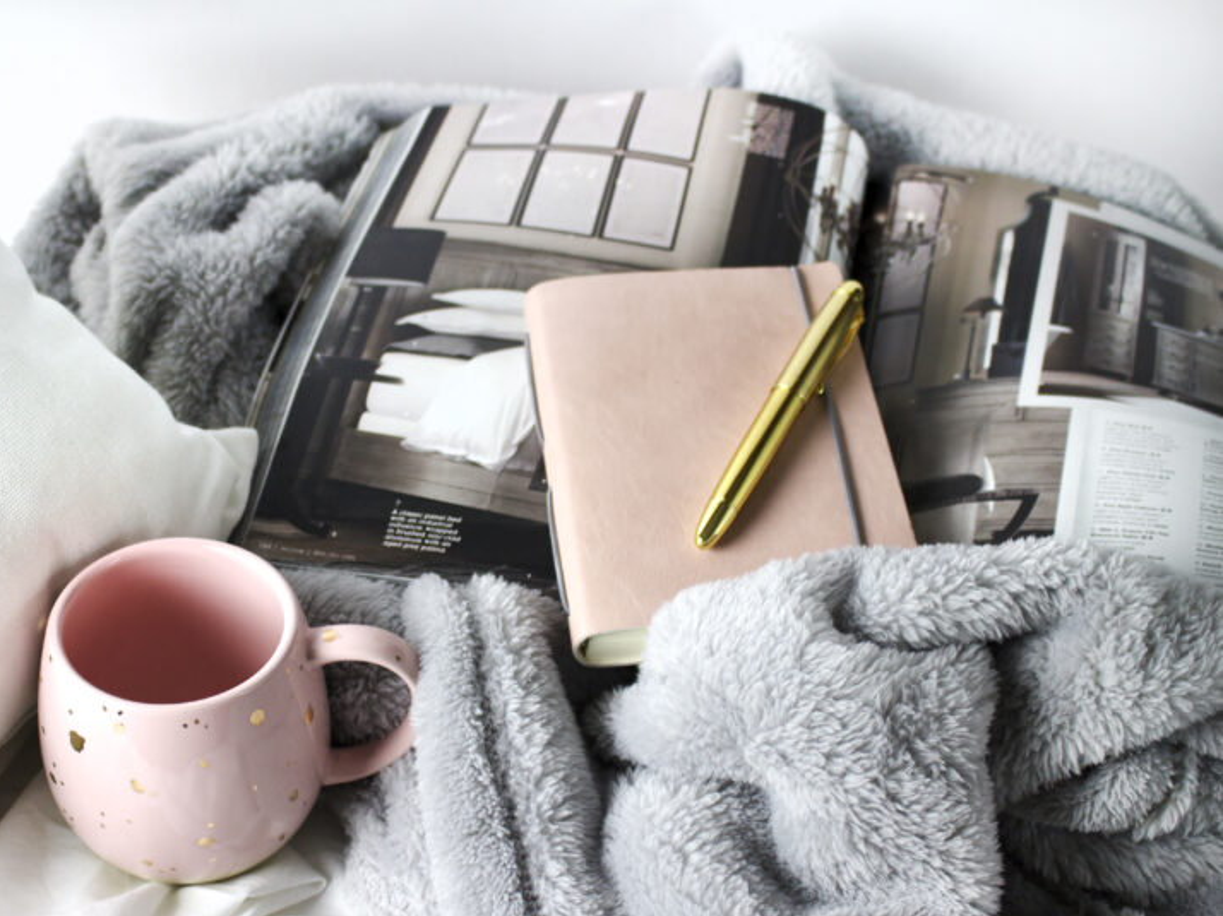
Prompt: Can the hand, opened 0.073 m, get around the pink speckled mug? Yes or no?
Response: No

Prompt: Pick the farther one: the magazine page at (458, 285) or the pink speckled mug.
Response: magazine page

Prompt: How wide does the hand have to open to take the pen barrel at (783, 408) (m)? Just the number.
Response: 0.013

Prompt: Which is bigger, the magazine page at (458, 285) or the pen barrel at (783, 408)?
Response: magazine page

